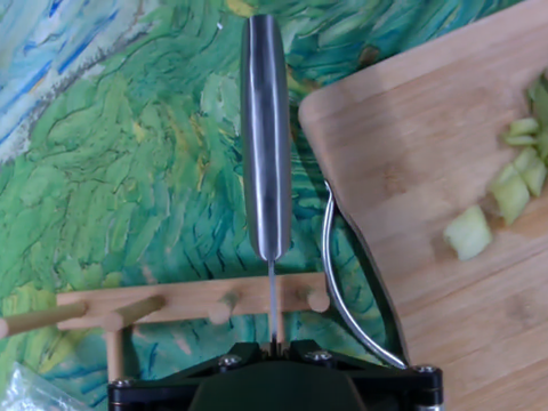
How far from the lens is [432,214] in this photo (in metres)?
0.299

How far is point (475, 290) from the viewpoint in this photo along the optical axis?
291mm

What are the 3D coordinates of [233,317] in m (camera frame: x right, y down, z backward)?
(-0.025, 0.068, -0.312)

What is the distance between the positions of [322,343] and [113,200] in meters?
0.150

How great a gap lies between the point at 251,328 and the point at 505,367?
14.5 centimetres

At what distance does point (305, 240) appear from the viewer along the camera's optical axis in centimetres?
31.6

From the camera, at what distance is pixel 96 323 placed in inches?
11.62

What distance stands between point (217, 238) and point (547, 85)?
217mm

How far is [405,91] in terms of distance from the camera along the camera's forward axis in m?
0.305

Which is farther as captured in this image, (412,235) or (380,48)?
(380,48)

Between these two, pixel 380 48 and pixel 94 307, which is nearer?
pixel 94 307

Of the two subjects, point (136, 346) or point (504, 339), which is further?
point (136, 346)

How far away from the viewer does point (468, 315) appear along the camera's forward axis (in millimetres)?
290

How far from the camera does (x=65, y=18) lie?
312mm

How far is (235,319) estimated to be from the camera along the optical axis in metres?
0.312

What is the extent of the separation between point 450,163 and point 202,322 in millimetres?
173

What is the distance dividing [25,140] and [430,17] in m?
0.257

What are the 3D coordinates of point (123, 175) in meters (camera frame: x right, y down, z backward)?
(-0.088, -0.018, -0.304)

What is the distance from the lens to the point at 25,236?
301 millimetres

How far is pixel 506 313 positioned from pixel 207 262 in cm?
17.4

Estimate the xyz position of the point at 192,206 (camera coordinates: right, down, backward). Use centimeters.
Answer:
(-4.8, 0.0, -30.5)
